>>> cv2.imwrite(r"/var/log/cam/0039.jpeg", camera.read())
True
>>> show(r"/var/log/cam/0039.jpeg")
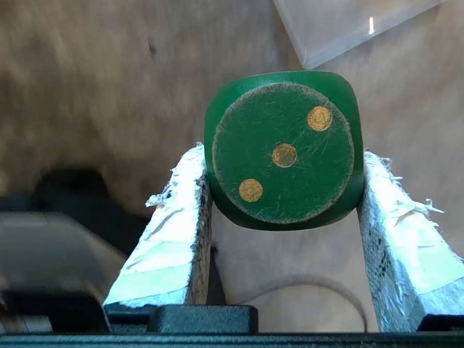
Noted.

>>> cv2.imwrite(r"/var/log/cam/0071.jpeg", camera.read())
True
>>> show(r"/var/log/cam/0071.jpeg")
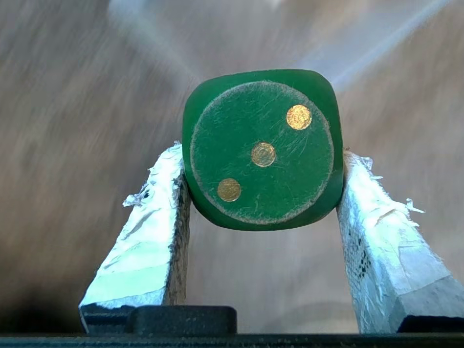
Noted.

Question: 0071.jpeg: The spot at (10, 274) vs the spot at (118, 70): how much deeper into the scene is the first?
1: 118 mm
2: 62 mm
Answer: 1

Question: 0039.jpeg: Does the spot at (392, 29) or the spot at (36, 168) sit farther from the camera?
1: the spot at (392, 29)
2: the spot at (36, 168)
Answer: 2

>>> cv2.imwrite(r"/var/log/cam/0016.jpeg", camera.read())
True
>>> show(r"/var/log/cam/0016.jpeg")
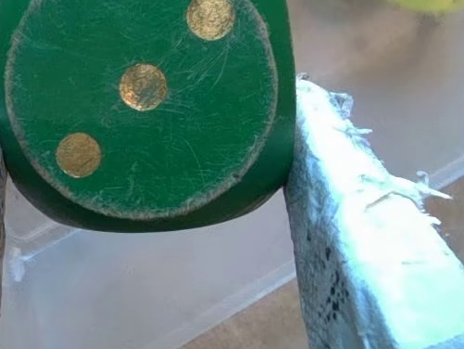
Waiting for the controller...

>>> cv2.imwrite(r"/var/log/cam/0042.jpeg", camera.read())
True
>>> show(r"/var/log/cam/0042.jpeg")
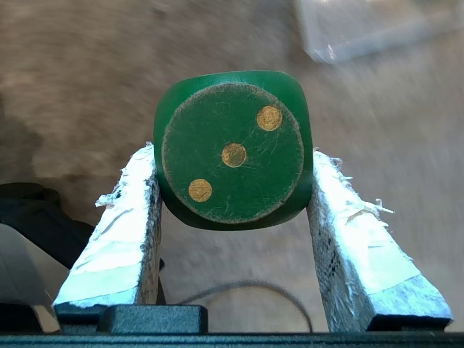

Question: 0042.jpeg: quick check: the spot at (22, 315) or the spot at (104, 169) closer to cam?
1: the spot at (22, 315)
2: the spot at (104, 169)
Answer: 1

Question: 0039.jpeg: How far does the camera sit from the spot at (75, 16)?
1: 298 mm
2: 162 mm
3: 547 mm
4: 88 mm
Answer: 3

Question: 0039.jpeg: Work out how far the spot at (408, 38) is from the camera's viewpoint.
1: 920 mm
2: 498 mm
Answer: 2

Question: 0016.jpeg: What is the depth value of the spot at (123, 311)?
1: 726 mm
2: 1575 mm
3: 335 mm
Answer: 3

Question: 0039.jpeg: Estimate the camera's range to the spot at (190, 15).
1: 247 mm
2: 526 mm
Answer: 2

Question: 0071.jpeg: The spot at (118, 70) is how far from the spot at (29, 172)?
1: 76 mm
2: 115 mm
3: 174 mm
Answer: 3

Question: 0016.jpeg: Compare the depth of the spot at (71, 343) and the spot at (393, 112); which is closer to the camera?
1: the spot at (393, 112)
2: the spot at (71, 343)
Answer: 2

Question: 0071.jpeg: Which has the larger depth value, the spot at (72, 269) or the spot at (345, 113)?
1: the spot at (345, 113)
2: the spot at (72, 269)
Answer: 2

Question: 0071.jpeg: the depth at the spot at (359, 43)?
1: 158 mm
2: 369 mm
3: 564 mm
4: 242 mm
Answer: 2

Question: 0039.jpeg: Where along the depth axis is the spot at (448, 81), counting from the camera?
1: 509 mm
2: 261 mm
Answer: 1

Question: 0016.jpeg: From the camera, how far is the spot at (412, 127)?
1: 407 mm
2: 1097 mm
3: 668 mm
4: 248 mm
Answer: 1

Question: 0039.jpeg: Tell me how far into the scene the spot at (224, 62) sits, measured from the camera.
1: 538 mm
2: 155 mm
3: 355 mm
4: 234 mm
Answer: 1

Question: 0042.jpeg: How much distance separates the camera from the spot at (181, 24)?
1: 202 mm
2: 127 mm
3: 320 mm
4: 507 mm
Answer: 4

